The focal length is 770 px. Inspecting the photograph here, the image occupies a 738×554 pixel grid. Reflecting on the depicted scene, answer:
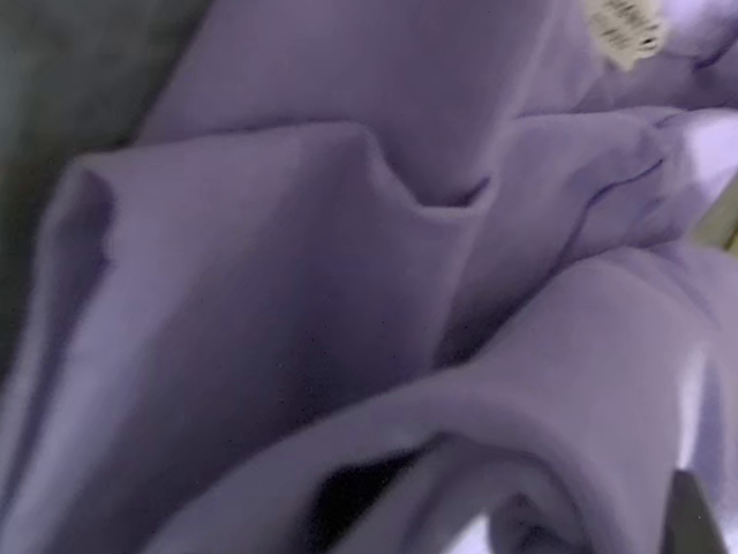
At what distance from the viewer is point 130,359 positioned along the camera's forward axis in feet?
0.316

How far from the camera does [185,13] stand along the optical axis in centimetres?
8.4

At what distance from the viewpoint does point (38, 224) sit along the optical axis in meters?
0.088

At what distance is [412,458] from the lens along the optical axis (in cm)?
10.1

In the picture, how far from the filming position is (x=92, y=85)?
0.083 meters

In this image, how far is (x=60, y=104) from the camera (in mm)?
82

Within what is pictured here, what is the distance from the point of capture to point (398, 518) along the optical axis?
100mm

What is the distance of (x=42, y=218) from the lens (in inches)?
3.45

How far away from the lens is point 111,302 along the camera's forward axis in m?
0.091
